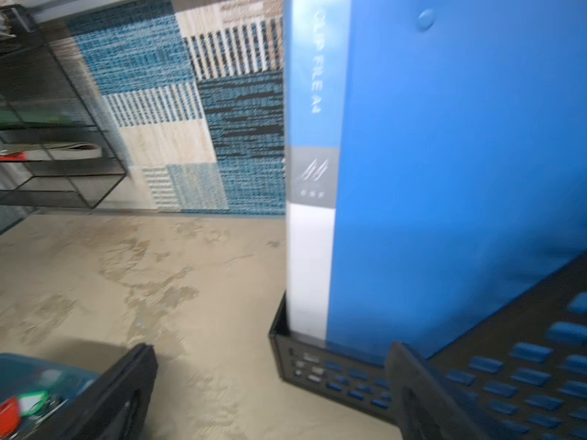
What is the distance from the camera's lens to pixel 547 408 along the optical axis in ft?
0.553

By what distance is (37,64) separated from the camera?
436 millimetres

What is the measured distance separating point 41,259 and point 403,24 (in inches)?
28.98

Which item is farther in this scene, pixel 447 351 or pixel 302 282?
pixel 302 282

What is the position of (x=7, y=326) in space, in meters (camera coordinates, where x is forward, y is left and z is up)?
(0.366, 0.476, -0.166)

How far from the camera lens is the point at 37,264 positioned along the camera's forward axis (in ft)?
1.578

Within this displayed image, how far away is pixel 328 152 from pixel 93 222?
688 millimetres

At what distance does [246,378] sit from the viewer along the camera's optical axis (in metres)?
0.286

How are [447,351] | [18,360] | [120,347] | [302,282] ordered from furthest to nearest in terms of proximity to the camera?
1. [120,347]
2. [18,360]
3. [302,282]
4. [447,351]

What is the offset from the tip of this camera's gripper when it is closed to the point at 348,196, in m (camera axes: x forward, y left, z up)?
(0.085, -0.047, 0.066)

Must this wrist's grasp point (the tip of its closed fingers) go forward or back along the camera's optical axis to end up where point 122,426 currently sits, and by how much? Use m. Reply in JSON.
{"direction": "back", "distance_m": 0.020}

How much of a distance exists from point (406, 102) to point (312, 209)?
0.088 meters

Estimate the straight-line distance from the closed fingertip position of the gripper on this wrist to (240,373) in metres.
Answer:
0.237

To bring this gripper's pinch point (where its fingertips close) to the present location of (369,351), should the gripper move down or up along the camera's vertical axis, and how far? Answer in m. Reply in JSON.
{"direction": "down", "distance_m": 0.058}

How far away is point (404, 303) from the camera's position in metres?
0.196

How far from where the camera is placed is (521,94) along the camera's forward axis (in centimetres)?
13.3

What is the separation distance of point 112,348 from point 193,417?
163mm

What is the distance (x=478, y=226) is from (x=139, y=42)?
53.6 cm

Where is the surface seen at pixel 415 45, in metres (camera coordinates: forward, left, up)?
(0.139, -0.065, 0.088)

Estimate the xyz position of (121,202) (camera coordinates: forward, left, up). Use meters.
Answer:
(0.615, 0.458, 0.044)

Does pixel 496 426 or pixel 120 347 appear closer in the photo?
pixel 496 426

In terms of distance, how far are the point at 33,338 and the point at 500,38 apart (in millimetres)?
601

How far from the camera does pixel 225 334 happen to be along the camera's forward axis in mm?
330

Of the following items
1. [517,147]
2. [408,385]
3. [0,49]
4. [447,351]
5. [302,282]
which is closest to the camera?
[408,385]

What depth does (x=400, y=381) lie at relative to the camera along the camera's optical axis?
92 mm

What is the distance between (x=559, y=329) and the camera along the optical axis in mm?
132
